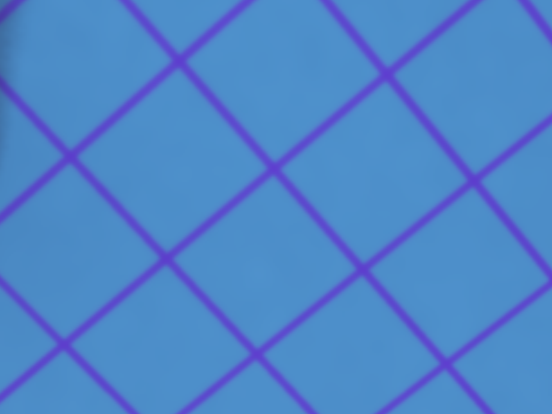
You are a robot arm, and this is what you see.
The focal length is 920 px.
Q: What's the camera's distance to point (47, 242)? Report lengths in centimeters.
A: 11.0 cm.
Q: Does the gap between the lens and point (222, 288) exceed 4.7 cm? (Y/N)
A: Y.
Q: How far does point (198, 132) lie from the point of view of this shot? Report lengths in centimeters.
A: 10.8 cm.
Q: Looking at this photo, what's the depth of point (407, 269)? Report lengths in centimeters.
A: 11.6 cm.
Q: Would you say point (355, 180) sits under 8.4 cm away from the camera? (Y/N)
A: N.
